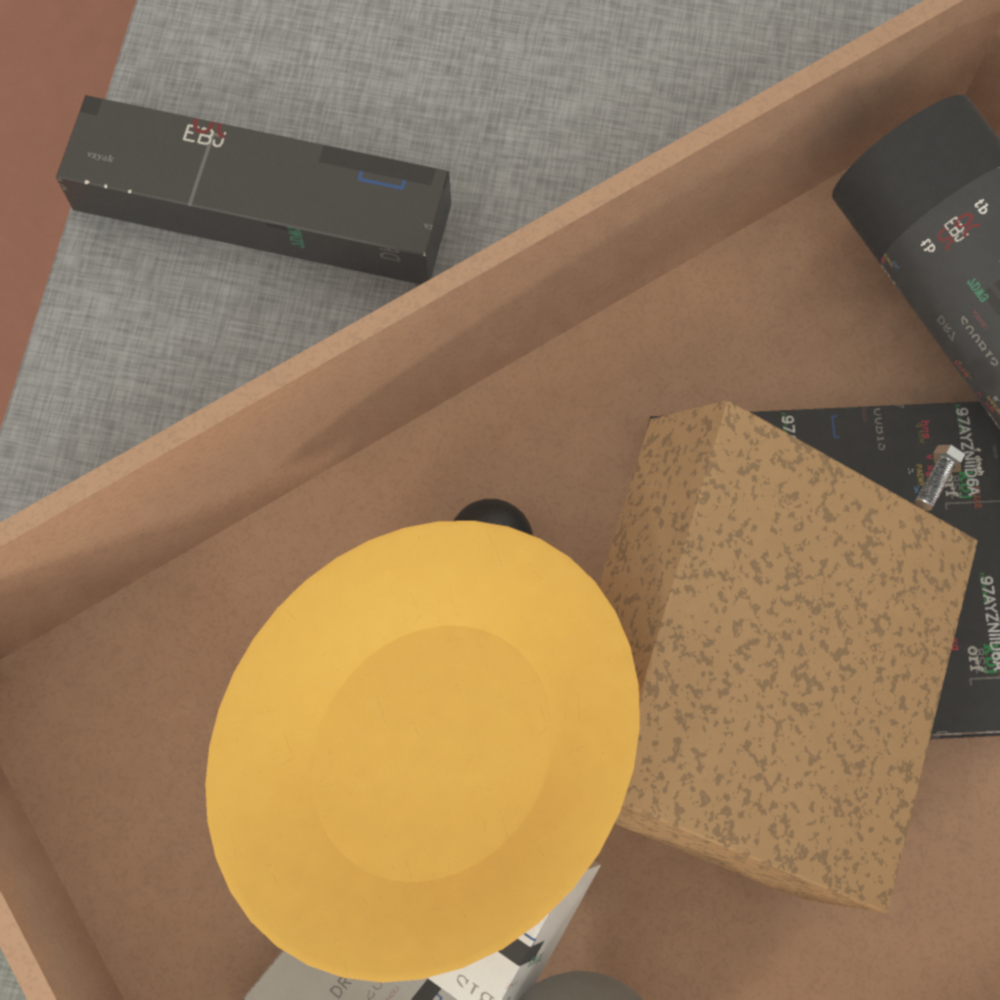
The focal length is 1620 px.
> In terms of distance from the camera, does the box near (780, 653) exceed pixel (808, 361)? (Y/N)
N.
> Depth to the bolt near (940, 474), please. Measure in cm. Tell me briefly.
Along the camera's viewing axis, the bolt near (940, 474) is 69.6 cm out.
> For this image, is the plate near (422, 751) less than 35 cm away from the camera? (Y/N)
N.
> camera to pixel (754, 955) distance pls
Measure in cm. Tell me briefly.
Relative to the camera, pixel (754, 955) sits at a depth of 71.6 cm.
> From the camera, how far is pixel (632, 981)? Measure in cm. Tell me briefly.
Measured from the camera, pixel (632, 981) is 71.3 cm away.
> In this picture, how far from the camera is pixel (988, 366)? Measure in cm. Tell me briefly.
The camera is separated from pixel (988, 366) by 72.5 cm.
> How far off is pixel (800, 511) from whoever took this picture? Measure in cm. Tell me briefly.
Seen from the camera, pixel (800, 511) lies at a depth of 66.2 cm.
